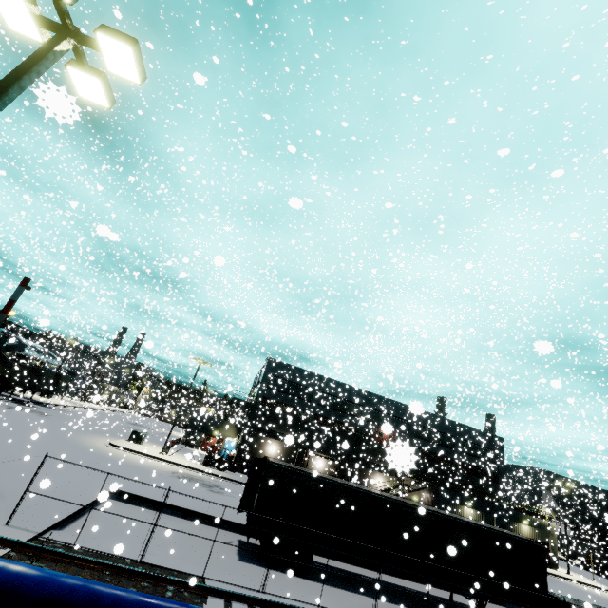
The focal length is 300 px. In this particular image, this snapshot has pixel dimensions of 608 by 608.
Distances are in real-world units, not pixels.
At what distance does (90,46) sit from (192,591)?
13.3 meters

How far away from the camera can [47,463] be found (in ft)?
54.1

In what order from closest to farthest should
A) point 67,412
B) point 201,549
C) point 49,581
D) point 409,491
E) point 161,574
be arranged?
point 49,581
point 161,574
point 201,549
point 409,491
point 67,412

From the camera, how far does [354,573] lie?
16.0 m

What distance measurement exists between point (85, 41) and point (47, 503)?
15006 millimetres

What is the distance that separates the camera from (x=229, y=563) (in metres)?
12.5

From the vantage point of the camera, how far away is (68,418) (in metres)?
37.5

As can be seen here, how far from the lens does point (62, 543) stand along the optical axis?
952cm

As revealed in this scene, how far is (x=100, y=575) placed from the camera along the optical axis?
8.23m

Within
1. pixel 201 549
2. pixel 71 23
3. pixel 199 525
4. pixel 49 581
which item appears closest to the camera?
pixel 49 581

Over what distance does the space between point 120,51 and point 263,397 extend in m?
42.3

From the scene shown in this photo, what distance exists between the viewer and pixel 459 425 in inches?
1932

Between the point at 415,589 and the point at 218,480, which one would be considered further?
the point at 218,480

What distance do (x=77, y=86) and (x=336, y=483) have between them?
17.1 m

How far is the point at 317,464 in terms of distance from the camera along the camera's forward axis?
138ft

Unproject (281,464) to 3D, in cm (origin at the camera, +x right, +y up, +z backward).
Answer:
(-109, -780, -1480)

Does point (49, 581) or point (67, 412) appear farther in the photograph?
point (67, 412)

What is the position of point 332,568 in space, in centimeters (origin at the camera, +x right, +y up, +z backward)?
(149, -1362, -1565)

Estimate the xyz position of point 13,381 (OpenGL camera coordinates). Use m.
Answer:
(-35.20, -9.39, -36.88)

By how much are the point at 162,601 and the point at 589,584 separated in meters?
53.8

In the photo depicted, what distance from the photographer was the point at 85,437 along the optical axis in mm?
28766

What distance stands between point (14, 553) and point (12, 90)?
11.0m

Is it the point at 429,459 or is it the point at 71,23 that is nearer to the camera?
the point at 71,23
